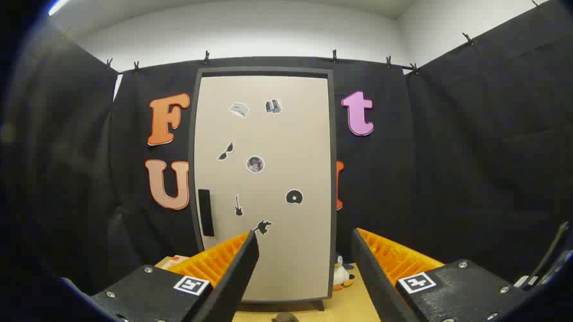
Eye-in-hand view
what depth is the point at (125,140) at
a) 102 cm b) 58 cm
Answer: a
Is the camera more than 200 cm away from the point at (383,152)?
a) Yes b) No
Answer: b
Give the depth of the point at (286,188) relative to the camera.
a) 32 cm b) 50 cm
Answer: b
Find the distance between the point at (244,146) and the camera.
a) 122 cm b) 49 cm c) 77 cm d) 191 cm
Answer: b
